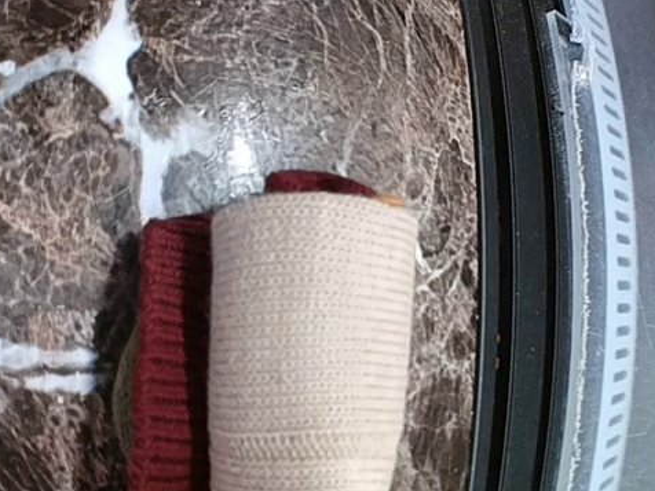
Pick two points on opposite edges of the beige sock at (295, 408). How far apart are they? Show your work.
Real size ~ 3.4 cm
Edge pixels: (210, 406), (404, 411)
Apparent size = sqrt((404 - 210)**2 + (411 - 406)**2) = 194 px
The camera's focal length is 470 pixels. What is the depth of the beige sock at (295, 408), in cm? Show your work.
Depth = focal length * real size / apparent size = 470 * 3.4 / 194 = 8.2 cm
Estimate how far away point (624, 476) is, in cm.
20.1
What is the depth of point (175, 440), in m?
0.081
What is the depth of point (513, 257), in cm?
15.2
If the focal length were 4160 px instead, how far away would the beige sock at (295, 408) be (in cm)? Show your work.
Depth = focal length * real size / apparent size = 4160 * 3.4 / 194 = 72.9 cm
